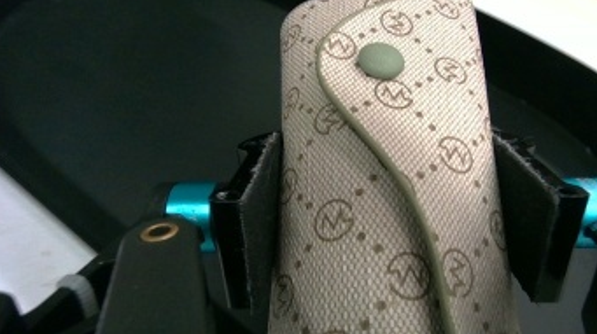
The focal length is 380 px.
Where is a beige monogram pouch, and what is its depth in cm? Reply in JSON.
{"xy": [394, 312], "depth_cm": 7.0}
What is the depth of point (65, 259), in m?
0.120
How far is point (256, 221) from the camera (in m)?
0.075
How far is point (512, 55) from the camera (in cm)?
15.4
